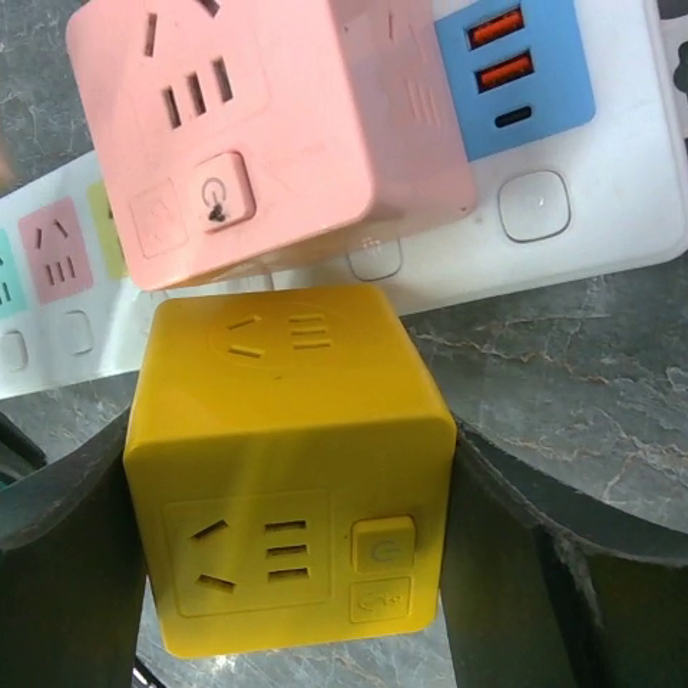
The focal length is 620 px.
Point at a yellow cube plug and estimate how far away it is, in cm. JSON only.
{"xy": [293, 430], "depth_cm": 10.5}
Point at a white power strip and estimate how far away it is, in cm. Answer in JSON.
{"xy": [588, 211], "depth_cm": 14.2}
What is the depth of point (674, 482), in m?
0.165
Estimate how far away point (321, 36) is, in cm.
10.5
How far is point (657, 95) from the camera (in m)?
0.131
